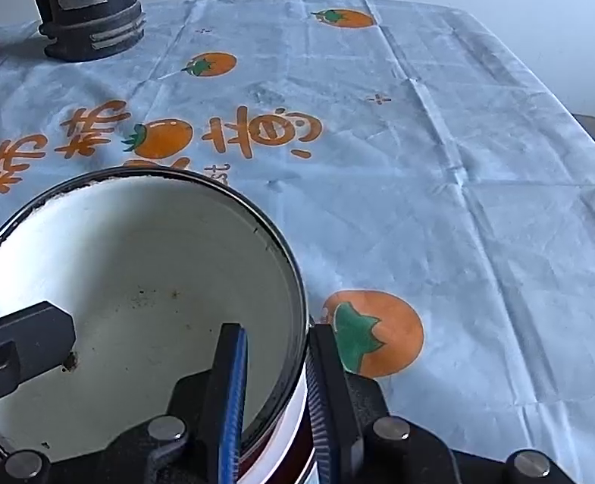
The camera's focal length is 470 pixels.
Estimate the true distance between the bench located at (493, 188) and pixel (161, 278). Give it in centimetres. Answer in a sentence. The segment joining the bench located at (493, 188) and pixel (161, 278) has a length of 24.5 centimetres.
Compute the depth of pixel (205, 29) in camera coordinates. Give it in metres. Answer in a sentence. The camera is separated from pixel (205, 29) by 0.533 metres.
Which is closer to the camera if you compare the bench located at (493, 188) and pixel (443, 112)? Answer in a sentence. Between the bench located at (493, 188) and pixel (443, 112), the one more in the foreground is the bench located at (493, 188).
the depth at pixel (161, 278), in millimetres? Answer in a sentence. The depth of pixel (161, 278) is 168 millimetres.
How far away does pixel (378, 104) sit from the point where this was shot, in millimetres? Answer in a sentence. From the lens, pixel (378, 104) is about 395 millimetres away.
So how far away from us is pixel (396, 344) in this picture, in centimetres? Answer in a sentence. Pixel (396, 344) is at a depth of 22.1 centimetres.
